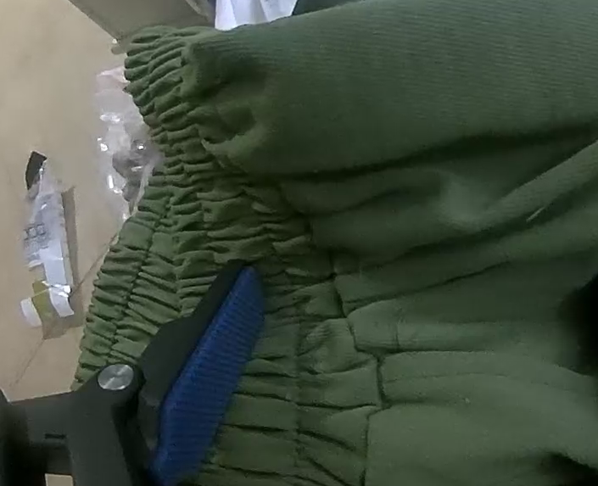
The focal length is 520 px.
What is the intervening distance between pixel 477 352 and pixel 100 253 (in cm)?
79.3

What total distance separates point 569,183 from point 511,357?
0.038m

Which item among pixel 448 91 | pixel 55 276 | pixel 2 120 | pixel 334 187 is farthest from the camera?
pixel 2 120

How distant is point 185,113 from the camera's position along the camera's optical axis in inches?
4.82

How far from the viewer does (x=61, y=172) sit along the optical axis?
2.948 feet

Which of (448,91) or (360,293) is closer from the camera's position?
(448,91)

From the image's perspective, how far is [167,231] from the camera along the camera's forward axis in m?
0.137

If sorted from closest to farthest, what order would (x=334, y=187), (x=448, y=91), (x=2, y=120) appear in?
(x=448, y=91) < (x=334, y=187) < (x=2, y=120)

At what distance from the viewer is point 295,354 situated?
4.71 inches

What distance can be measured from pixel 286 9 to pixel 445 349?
10.2 centimetres

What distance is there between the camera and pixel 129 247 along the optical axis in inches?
5.55

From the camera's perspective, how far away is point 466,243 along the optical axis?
0.100 meters

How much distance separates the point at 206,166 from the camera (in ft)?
0.412

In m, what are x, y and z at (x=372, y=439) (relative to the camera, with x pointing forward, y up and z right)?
(0.103, -0.041, 0.013)

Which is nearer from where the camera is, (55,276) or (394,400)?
(394,400)

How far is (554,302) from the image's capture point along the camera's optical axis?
0.335ft

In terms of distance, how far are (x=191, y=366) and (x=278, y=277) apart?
39 mm

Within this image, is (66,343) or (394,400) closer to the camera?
(394,400)

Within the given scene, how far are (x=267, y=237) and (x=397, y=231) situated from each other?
0.109 feet

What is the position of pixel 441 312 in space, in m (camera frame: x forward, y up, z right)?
(0.109, -0.015, 0.030)

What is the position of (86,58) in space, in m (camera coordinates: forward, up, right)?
(0.941, 0.337, -0.441)

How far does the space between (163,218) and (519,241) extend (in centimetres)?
9.0

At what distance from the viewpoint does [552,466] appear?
86 millimetres
